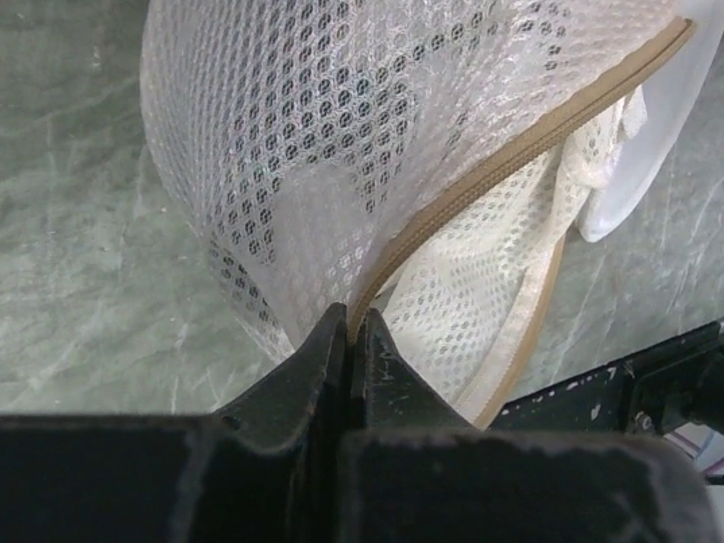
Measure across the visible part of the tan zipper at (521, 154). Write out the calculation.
Real size ≈ 9.3 cm
Endpoints: (355, 304), (675, 17)
Size in pixels = sqrt((675 - 355)^2 + (304 - 17)^2) = 430 px
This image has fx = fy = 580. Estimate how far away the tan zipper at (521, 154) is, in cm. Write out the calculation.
Depth = focal length * real size / size in pixels = 580 * 9.3 / 430 = 12.5 cm
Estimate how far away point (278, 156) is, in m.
0.132
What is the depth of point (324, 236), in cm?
12.9
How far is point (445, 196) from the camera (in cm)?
11.3
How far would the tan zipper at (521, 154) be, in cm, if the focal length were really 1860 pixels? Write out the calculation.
Depth = focal length * real size / size in pixels = 1860 * 9.3 / 430 = 40.2 cm
